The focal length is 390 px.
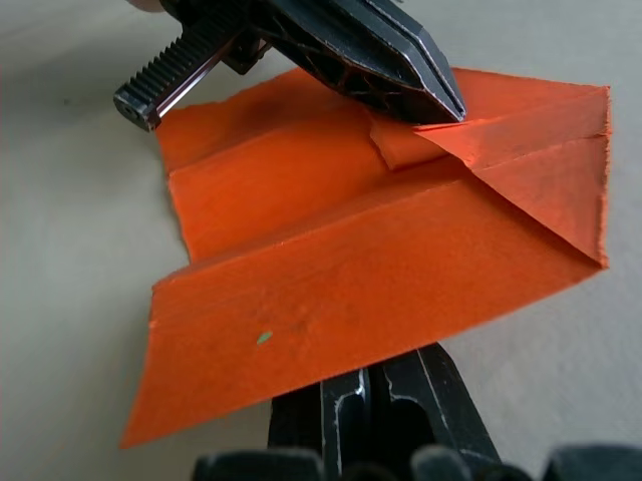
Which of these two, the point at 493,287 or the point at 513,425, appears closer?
the point at 493,287

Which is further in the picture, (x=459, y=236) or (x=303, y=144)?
(x=303, y=144)

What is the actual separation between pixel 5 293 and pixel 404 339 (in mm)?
142

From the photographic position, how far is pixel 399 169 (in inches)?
4.75

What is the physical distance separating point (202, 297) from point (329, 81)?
83mm

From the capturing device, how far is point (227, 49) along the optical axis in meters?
0.128

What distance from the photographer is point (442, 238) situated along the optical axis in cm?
7.7

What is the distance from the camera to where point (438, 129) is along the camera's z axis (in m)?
0.123

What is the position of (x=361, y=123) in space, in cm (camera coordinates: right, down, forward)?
(1.5, -4.1, 14.0)

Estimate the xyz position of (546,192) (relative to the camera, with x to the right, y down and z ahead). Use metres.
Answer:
(0.047, -0.009, 0.080)

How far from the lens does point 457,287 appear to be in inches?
2.72

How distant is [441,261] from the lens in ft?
0.241

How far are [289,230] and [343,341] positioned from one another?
0.045 meters

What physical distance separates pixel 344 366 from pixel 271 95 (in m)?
0.127

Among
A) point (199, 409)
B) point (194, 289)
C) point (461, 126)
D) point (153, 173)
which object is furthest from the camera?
point (153, 173)

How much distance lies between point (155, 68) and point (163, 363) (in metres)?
0.092

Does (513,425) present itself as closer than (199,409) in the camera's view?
No

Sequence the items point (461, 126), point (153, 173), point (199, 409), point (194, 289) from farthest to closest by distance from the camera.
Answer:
1. point (153, 173)
2. point (461, 126)
3. point (194, 289)
4. point (199, 409)

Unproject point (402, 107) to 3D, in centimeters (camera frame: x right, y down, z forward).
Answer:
(2.6, -4.2, 12.4)

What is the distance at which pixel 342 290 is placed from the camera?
0.243ft

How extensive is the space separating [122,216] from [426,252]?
0.119 metres

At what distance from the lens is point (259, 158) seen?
0.137 metres

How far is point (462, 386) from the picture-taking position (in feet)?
0.206
